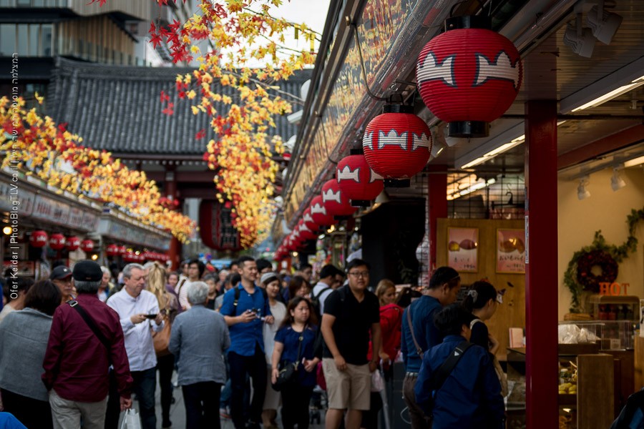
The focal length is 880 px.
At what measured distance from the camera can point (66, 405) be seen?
6973 millimetres

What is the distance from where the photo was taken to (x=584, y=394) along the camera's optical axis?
7.84 meters

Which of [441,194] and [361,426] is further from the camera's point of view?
[441,194]

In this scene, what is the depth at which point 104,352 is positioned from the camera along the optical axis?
7.15 m

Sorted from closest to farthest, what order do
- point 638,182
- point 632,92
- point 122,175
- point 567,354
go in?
point 632,92, point 567,354, point 638,182, point 122,175

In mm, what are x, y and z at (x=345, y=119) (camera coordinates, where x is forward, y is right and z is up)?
(8695, 238, 949)

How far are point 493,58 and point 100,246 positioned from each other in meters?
23.4

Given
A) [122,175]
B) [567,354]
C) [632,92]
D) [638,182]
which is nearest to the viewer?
[632,92]

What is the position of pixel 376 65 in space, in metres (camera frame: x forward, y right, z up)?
(6.54, 0.40, 1.11)

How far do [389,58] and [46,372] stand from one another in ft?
12.1

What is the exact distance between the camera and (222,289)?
58.0 feet

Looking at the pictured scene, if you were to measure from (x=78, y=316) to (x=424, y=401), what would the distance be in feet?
9.57

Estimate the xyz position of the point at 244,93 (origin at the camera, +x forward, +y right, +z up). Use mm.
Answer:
(15672, -1390, 2172)

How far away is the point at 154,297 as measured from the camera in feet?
30.4

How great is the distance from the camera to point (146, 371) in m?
9.12

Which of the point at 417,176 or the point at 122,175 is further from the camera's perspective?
the point at 122,175

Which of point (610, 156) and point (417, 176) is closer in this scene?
point (610, 156)

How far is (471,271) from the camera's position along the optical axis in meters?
11.6

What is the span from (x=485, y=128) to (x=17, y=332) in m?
4.63

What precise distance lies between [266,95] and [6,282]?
6186mm

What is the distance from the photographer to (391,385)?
985cm

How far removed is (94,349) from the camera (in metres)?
7.07

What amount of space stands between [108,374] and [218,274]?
14412mm
